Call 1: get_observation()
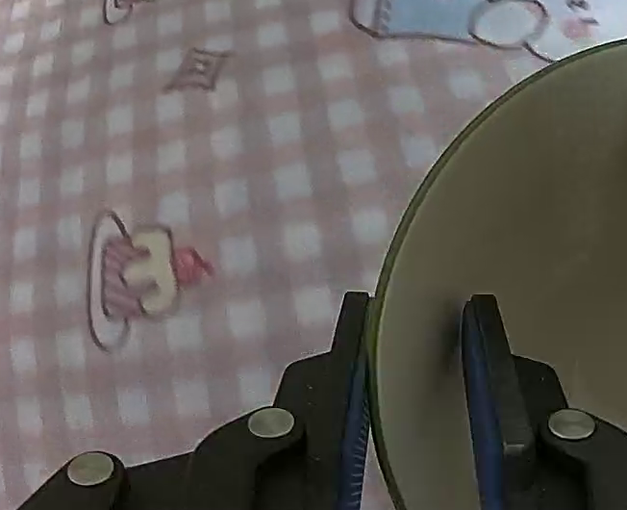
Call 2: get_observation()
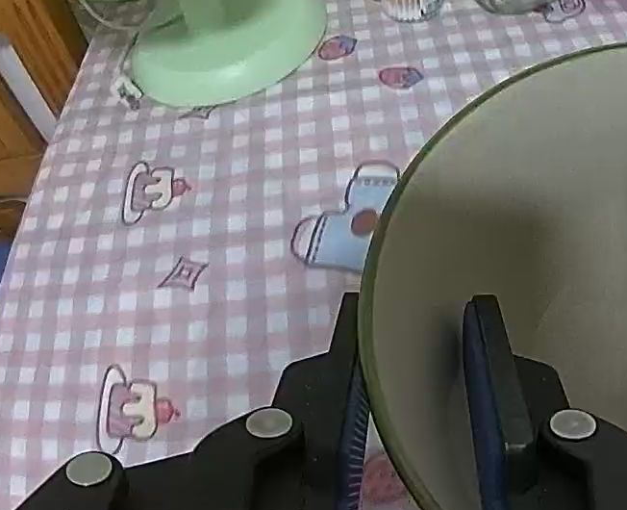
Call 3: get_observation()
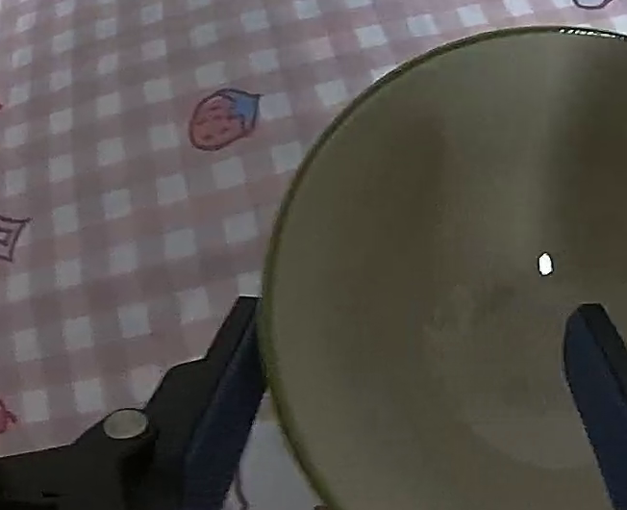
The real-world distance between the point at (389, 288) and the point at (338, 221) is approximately 0.02 m.
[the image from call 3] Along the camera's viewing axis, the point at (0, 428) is 0.20 m out.
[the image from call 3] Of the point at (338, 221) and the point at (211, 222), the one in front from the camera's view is the point at (338, 221).
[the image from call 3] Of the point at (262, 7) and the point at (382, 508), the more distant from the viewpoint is the point at (262, 7).
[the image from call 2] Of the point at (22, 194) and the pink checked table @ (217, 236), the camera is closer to the pink checked table @ (217, 236).
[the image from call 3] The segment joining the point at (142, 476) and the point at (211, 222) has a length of 0.15 m.
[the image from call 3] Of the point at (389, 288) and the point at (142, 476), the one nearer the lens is the point at (142, 476).
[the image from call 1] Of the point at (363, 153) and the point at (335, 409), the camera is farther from the point at (363, 153).
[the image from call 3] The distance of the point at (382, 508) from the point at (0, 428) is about 0.17 m.
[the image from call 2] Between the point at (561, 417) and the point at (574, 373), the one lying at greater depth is the point at (574, 373).
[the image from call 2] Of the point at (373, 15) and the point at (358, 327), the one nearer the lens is the point at (358, 327).
